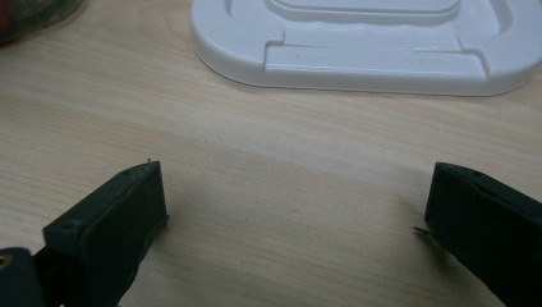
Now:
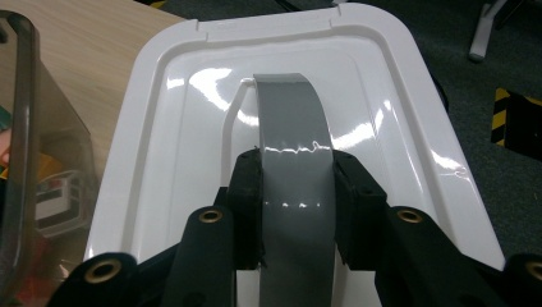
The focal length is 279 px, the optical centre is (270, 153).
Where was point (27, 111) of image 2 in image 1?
out of view
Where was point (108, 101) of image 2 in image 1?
out of view
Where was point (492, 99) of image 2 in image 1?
out of view
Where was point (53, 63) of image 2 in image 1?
out of view
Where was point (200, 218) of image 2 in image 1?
on the gripper
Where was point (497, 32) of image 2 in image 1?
out of view
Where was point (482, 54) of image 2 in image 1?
out of view
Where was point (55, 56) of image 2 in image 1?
out of view
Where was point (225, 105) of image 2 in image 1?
out of view
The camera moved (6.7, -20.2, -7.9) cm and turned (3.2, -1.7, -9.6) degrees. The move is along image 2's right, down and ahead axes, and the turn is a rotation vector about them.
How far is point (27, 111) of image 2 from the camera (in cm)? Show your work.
Same point in image 1: out of view, so can't triangulate
Estimated depth: about 17.0 cm
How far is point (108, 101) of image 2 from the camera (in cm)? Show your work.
Same point in image 1: out of view, so can't triangulate
Estimated depth: about 33.9 cm
